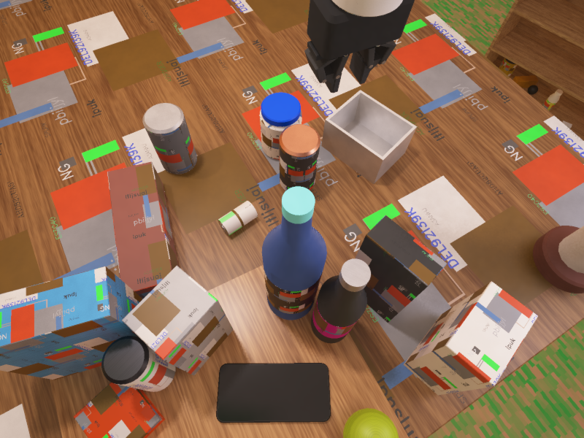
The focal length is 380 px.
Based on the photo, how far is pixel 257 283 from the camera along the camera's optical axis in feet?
2.031

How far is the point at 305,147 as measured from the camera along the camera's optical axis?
0.600m

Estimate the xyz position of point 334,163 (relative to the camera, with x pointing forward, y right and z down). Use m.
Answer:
(0.736, 0.082, -0.106)

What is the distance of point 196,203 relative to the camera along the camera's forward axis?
68.8 cm

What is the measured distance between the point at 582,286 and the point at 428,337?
27.0cm

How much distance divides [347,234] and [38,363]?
476mm

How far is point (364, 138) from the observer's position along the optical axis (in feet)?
2.504

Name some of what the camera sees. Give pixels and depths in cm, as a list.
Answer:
- bottle (341, 302): 43.1 cm
- box (180, 321): 42.6 cm

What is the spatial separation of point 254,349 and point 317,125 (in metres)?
0.450

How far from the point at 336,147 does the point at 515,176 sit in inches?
13.66

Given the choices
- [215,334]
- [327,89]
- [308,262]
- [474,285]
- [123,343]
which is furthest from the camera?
[327,89]

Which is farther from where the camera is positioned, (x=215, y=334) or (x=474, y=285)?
(x=474, y=285)

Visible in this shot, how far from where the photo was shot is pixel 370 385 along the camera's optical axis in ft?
1.812

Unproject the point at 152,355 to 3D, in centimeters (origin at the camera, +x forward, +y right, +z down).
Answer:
(45.3, -16.5, 16.2)

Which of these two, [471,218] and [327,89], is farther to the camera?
[327,89]

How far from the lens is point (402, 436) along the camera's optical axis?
52.3 centimetres

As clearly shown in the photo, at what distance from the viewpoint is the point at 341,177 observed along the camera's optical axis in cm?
72.2

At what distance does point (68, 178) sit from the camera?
705 mm
